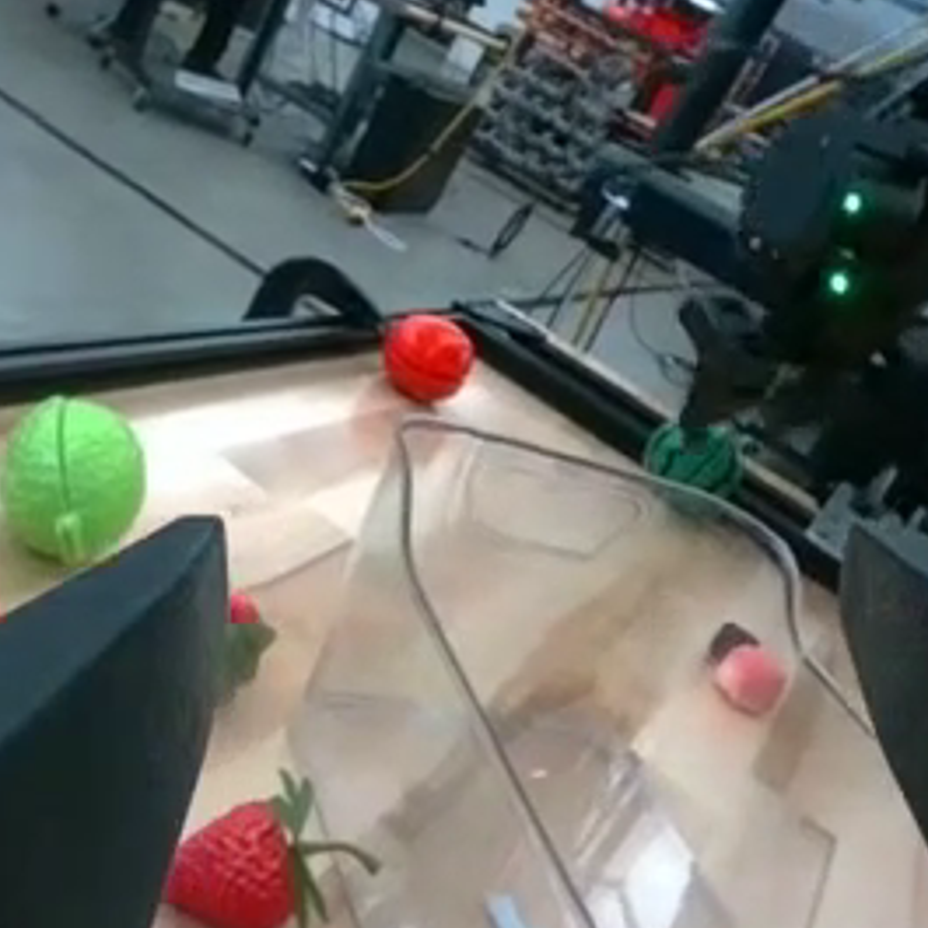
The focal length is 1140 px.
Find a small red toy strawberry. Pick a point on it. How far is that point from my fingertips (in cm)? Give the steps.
Where the fingertips would meet: pixel (542, 566), depth ≈ 11.0 cm
Small red toy strawberry: pixel (243, 884), depth ≈ 26.0 cm
Forward = object depth − fingertip depth = 26.0 − 11.0 = 15.0 cm
Right of the fingertips ≈ -5.5 cm
Down from the fingertips ≈ 10.0 cm
Straight-line distance = √(forward² + right² + down²) = √(15.0² + (-5.5)² + 10.0²) = 18.8 cm
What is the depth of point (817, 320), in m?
0.62
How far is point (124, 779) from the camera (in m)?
0.08
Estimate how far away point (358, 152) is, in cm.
385.5
